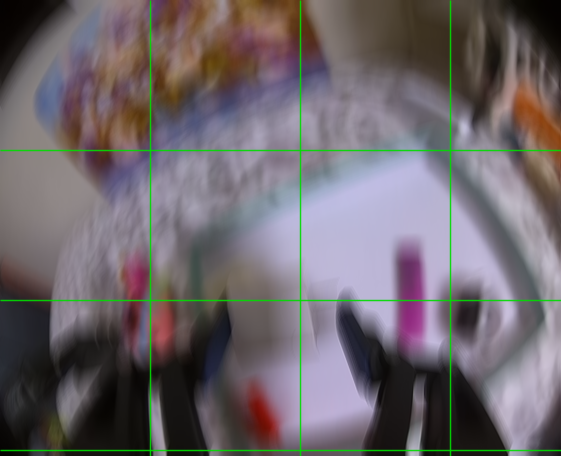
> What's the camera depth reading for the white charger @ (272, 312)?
Roughly 98mm.
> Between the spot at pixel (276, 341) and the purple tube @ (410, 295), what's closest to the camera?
The spot at pixel (276, 341) is closest.
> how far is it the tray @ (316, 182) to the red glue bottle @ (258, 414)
They're about 208mm apart.
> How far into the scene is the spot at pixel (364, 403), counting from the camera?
I'd say 129mm.
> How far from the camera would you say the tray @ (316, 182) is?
Around 194mm.
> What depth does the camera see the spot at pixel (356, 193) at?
It's 203mm away.
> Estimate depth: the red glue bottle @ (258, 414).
About 133mm from the camera.
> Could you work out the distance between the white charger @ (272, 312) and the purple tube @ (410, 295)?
114mm or so.
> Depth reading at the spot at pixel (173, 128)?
Approximately 342mm.
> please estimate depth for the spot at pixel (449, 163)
Approximately 165mm.
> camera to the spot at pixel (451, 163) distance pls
Looks like 162mm.
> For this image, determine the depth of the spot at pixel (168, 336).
195mm from the camera.
